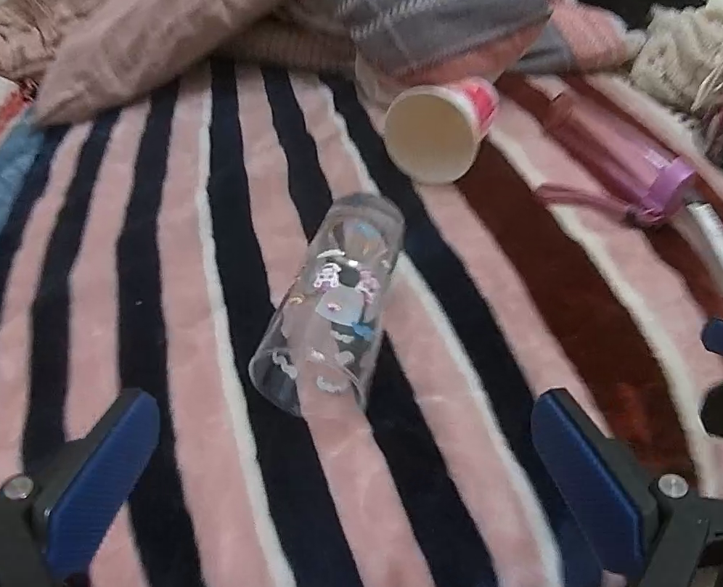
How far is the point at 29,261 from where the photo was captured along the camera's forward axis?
0.912 feet

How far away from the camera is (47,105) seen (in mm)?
384

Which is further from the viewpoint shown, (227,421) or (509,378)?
(509,378)

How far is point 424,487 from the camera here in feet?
0.731

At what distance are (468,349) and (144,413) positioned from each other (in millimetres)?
211

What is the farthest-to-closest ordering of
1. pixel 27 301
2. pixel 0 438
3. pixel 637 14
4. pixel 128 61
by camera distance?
pixel 637 14
pixel 128 61
pixel 27 301
pixel 0 438

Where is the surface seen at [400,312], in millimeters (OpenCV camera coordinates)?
(25, 12, 289)

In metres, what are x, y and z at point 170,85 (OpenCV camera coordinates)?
(-0.244, -0.263, 0.485)

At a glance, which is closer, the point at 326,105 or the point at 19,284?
the point at 19,284

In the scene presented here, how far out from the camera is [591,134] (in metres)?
0.425

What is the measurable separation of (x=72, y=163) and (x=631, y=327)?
0.518 meters

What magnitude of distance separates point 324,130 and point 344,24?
5.84 inches

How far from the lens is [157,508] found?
193 mm

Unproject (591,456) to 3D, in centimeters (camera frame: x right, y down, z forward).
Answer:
(4.8, 3.4, 8.0)

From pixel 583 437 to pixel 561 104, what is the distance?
1.468 ft

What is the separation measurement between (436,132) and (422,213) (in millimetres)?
68

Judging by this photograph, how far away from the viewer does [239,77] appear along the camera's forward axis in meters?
0.511

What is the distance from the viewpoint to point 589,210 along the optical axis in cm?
36.1

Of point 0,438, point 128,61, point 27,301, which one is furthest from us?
point 128,61

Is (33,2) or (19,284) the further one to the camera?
(33,2)

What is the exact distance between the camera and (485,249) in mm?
320

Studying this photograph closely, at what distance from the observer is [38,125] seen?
39.1 cm

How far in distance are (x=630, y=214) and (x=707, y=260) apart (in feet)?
0.333
